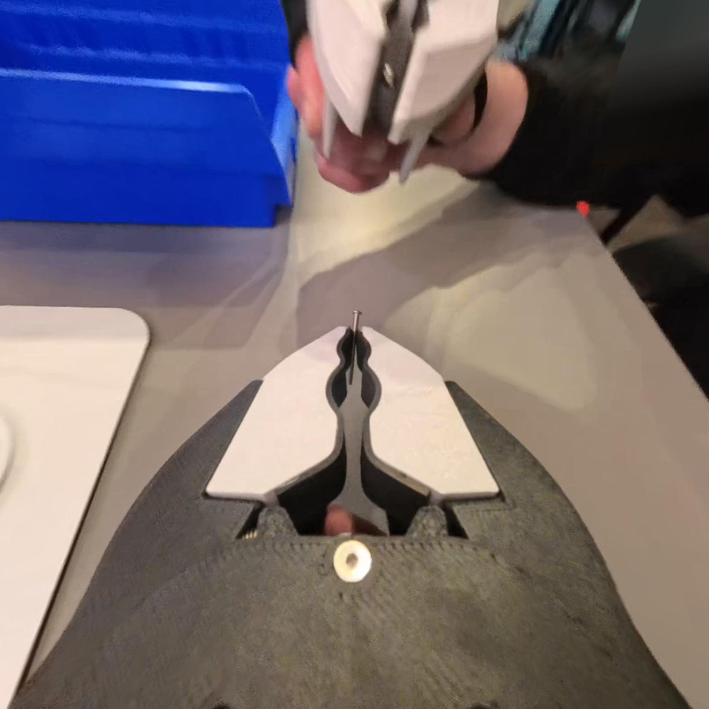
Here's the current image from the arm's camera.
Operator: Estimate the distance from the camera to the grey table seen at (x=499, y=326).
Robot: around 23.0 cm
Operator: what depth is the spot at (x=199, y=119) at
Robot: around 18.2 cm
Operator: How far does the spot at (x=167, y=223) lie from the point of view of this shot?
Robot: around 25.5 cm
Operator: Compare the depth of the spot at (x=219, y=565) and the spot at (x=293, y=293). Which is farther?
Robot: the spot at (x=293, y=293)
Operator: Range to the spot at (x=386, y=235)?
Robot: around 27.2 cm
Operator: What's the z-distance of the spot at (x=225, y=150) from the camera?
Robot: around 20.1 cm
